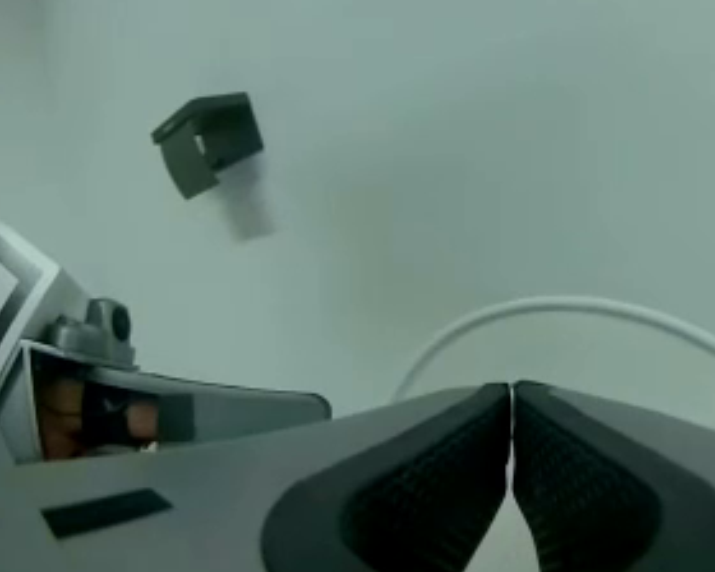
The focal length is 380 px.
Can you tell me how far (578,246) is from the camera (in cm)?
40.5

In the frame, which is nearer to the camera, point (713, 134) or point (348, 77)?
point (713, 134)

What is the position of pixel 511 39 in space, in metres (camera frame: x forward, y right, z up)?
(0.338, 0.151, 0.266)

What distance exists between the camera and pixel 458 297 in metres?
0.55

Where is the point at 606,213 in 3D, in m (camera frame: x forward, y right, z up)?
(0.365, 0.273, 0.073)

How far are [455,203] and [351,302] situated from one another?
28.2 centimetres

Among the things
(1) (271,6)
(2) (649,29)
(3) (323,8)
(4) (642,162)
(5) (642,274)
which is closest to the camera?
(2) (649,29)

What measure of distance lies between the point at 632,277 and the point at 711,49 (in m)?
0.28

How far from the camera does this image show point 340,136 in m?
0.55

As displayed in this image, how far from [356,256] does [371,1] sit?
0.38 metres

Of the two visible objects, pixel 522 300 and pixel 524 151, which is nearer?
pixel 524 151

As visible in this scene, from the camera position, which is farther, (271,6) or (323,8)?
(271,6)

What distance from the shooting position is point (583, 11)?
0.28 m

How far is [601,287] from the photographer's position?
41.2 cm

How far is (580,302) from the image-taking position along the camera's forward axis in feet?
1.44

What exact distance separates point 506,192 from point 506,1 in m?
0.23

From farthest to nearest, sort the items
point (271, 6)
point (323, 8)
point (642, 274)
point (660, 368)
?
point (271, 6)
point (323, 8)
point (660, 368)
point (642, 274)

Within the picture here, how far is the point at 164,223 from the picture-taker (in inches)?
39.52

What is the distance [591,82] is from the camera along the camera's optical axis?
308mm

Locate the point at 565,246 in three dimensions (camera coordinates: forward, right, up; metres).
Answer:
(0.415, 0.243, 0.040)

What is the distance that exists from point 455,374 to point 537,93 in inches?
17.75

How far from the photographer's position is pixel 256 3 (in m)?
0.54

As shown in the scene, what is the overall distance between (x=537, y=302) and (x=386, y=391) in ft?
1.22
